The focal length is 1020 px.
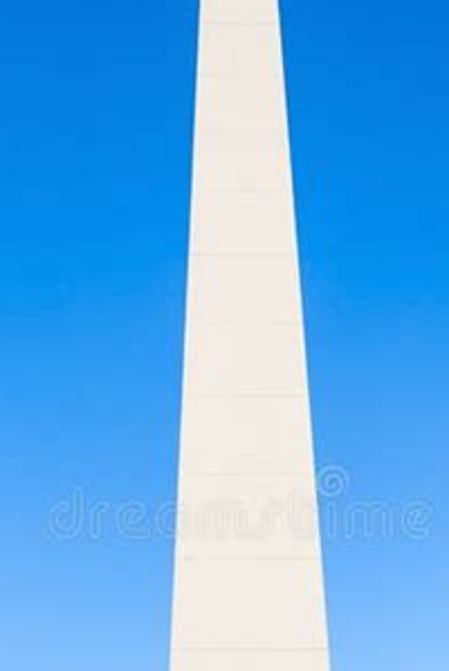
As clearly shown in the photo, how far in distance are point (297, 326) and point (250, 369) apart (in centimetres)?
239

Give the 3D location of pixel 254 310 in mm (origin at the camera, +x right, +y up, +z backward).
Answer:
(1118, 821, -37647)

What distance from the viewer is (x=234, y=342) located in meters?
37.0

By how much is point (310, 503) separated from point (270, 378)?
4.84m

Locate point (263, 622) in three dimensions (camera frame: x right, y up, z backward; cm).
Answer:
(128, -930, -3218)

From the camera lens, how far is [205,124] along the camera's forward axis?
42.0 meters

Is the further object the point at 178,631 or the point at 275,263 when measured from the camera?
the point at 275,263

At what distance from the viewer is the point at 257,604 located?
32520 mm

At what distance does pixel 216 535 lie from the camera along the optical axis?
33721 millimetres

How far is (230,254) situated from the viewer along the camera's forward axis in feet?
128

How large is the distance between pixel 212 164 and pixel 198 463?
12.4 metres

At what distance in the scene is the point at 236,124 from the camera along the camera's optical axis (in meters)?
41.9

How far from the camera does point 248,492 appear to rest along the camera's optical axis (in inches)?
1355

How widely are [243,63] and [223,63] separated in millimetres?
814

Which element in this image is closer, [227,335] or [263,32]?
[227,335]

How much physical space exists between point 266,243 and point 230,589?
13.3 meters

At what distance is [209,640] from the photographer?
31854 mm

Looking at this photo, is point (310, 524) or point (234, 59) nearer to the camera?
point (310, 524)

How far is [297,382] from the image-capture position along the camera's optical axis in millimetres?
36246

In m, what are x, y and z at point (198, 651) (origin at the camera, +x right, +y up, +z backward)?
(-0.83, -10.10, -31.62)

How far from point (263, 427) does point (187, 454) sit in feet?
9.29
